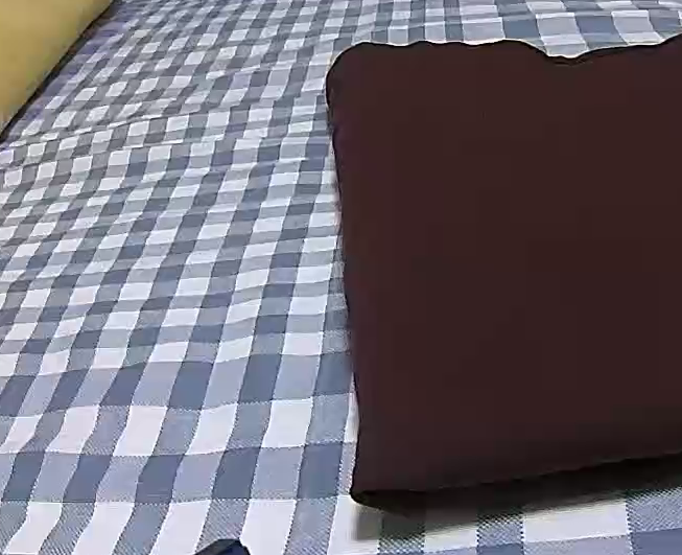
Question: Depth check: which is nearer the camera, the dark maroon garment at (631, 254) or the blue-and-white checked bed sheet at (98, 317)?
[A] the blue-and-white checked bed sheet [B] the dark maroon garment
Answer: [B]

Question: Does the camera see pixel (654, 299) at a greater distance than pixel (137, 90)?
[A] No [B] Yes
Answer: [A]

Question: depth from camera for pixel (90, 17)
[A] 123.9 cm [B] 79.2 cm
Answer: [B]

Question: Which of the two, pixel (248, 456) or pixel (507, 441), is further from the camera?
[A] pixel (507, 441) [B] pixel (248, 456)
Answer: [B]

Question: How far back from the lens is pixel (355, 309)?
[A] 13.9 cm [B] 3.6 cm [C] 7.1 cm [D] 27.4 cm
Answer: [D]

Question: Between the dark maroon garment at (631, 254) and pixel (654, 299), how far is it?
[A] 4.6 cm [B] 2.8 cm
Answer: [B]

